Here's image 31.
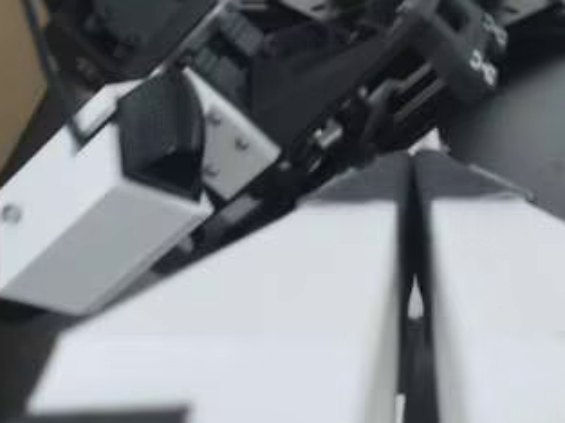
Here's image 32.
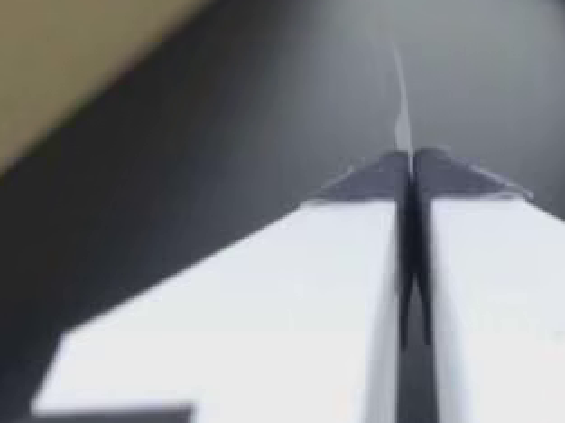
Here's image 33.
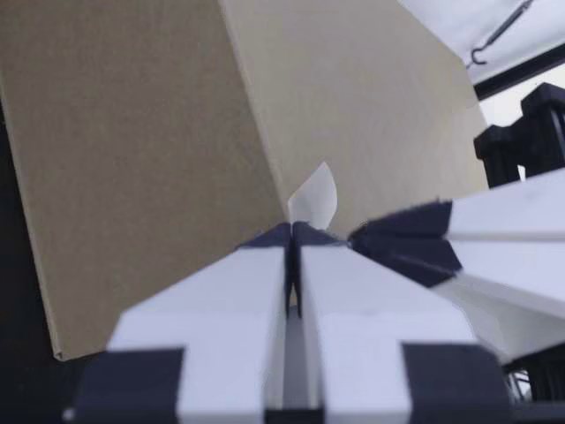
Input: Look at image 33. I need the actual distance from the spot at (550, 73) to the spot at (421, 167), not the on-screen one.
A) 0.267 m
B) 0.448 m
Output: B) 0.448 m
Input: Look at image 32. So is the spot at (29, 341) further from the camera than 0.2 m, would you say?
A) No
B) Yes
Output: B) Yes
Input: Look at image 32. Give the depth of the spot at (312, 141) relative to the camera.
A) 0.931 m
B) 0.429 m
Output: B) 0.429 m
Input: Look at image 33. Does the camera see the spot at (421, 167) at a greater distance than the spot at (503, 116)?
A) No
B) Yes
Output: A) No
